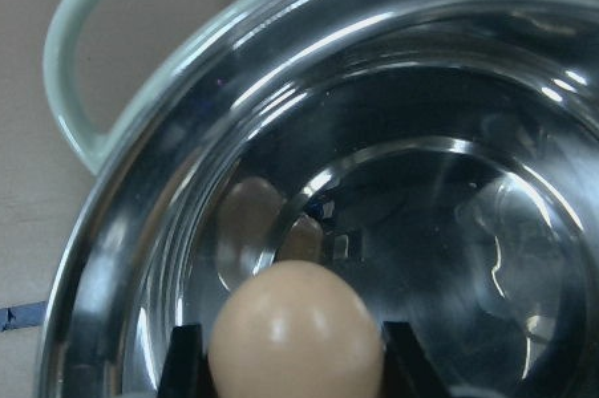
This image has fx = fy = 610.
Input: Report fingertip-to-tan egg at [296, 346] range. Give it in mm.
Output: Something like 28 millimeters.
